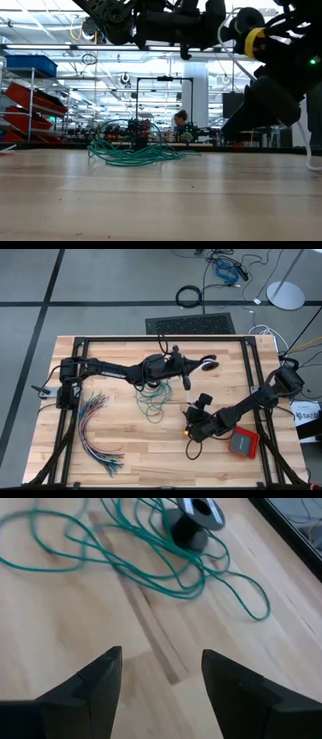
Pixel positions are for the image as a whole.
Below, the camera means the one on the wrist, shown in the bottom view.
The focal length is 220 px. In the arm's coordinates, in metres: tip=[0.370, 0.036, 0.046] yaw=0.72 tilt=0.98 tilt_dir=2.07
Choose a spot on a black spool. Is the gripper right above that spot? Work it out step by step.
Black spool: at (196, 522)
Where the gripper would land: (134, 687)
Error right in the picture ≈ 0.052 m
Error up in the picture ≈ 0.164 m
Picture right, in the arm's axes = (cos(yaw), sin(yaw)) = (cos(0.72), sin(0.72)) = (0.752, 0.659)
Picture up, in the arm's axes = (-sin(yaw), cos(yaw)) = (-0.659, 0.752)
Move = error right · picture right + error up · picture up = 0.052 · (0.752, 0.659) + 0.164 · (-0.659, 0.752) = (-0.069, 0.158) m
New position = tip + move = (0.370, 0.036) + (-0.069, 0.158) = (0.301, 0.194) m
Length of the move = √((-0.069)² + 0.158²) = 0.172 m
Lined up (within 0.02 m)? 0.172 ≥ 0.02, so no
